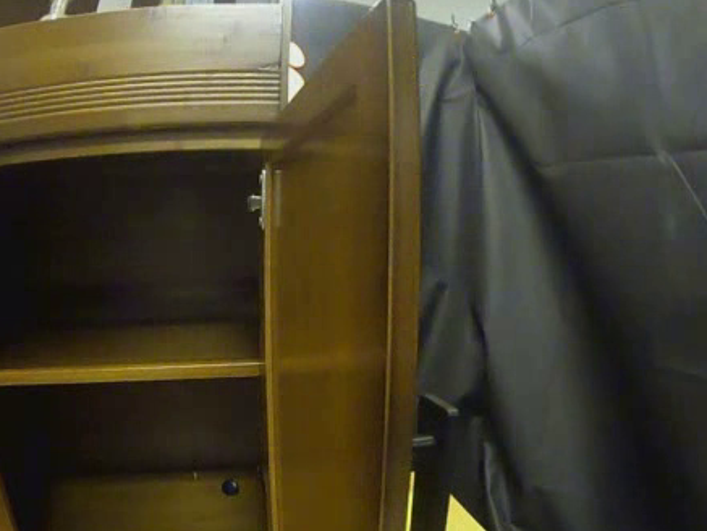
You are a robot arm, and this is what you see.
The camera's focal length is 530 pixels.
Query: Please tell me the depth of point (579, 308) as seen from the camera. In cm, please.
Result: 95.5 centimeters
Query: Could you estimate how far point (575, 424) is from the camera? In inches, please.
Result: 36.0 inches
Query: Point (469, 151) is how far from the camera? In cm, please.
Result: 117.8 centimeters
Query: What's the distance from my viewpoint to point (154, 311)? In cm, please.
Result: 69.7 centimeters
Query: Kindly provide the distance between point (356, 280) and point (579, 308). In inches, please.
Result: 35.2 inches
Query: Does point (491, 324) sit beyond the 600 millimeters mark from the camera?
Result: Yep
